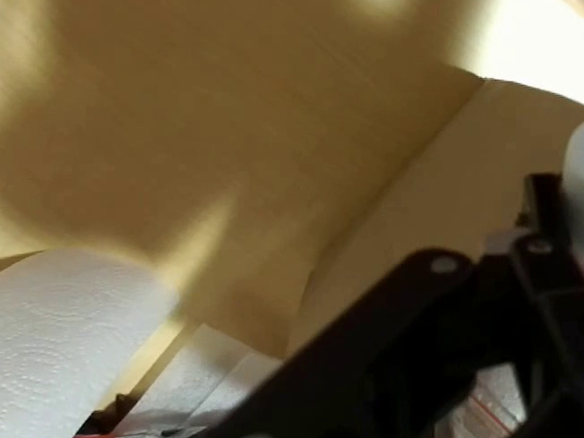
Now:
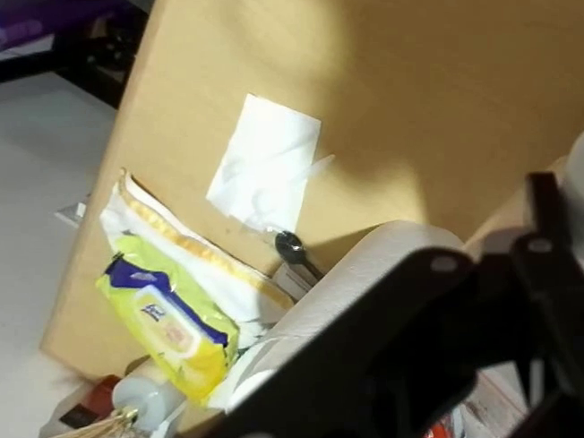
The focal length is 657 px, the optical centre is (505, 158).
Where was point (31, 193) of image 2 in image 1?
out of view
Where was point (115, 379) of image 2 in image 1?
out of view
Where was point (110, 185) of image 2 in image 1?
out of view
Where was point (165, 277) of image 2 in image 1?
out of view
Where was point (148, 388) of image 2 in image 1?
out of view
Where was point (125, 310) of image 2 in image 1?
out of view
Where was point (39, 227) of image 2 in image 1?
out of view
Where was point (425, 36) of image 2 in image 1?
out of view
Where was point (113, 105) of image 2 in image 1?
out of view
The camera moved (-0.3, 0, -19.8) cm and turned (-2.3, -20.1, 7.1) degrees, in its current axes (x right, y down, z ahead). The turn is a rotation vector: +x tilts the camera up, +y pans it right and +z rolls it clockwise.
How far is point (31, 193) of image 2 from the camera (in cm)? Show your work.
Same point in image 1: out of view, so can't triangulate
Depth ≈ 131.7 cm
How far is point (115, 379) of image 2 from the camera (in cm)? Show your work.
Same point in image 1: out of view, so can't triangulate
Depth ≈ 98.5 cm
